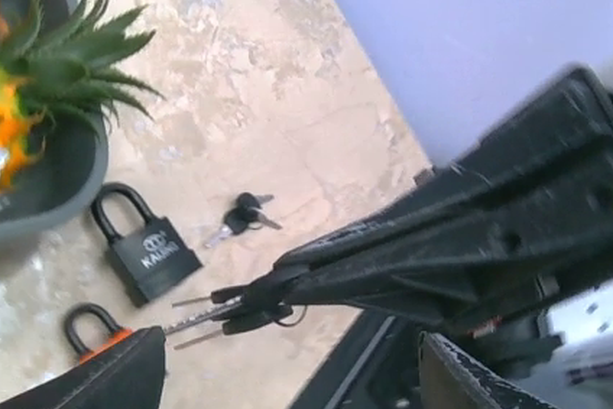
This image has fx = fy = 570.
With respect to the gripper tips, the lateral displacement of the black padlock at x=152, y=260 is 107 millimeters to the left.
I need to move sideways to line up with the fruit tray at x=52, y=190, and the move is 164 millimeters to the left.
From the viewpoint of this photo, the fruit tray is 364 millimeters away.
